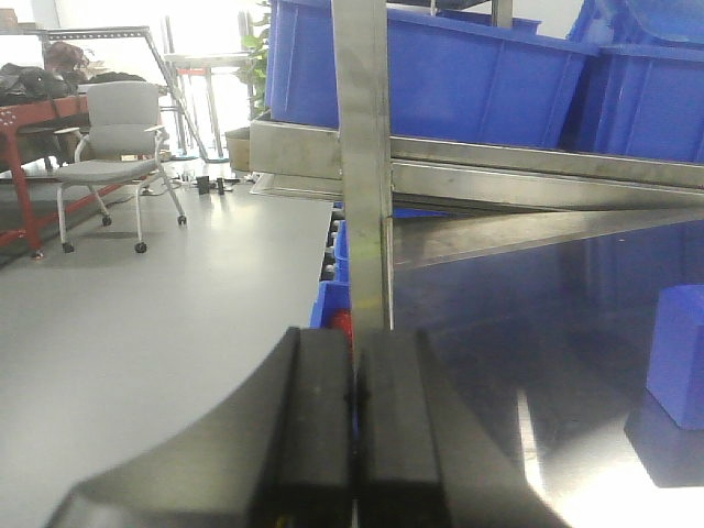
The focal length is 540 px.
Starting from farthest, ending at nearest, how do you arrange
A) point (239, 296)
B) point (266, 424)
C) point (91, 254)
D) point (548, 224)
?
point (91, 254), point (239, 296), point (548, 224), point (266, 424)

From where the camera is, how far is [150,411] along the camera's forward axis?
154.2cm

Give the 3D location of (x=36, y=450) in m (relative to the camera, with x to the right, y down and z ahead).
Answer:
(-0.773, 0.548, 1.420)

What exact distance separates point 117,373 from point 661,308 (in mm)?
1708

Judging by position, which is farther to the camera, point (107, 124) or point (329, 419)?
point (107, 124)

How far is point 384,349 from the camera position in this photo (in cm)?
10.1

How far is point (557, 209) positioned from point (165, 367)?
4.580 feet

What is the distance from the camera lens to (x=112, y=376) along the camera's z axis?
1722 mm

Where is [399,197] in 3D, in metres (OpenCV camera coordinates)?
(0.086, -0.056, 0.729)

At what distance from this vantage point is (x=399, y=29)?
2.437 feet

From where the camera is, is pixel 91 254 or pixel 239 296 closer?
pixel 239 296

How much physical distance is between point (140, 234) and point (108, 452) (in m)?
1.498

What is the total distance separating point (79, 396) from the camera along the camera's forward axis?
163.5 cm

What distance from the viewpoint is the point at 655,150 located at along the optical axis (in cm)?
76.1

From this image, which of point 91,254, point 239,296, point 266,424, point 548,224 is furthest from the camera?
point 91,254

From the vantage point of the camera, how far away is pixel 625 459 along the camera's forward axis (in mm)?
290

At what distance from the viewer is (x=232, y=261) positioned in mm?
2572

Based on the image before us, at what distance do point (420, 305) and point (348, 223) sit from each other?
191 millimetres

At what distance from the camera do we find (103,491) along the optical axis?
0.197 feet

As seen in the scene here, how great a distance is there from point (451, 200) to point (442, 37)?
0.228 m

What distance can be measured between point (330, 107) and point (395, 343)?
68.5 centimetres

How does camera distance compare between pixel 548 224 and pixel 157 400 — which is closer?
pixel 548 224

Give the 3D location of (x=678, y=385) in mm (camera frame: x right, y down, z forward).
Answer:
(196, 84, 312)
